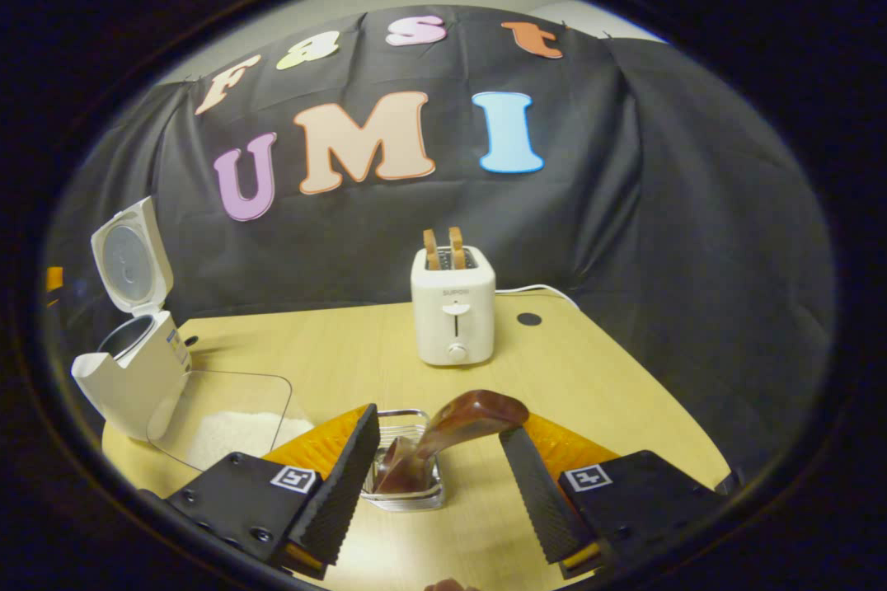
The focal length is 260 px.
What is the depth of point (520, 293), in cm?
68.2
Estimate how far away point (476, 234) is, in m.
0.649
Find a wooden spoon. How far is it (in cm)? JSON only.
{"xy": [481, 413], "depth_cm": 10.4}
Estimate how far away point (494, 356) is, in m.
0.445
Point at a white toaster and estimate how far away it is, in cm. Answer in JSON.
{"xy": [452, 293], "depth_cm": 35.7}
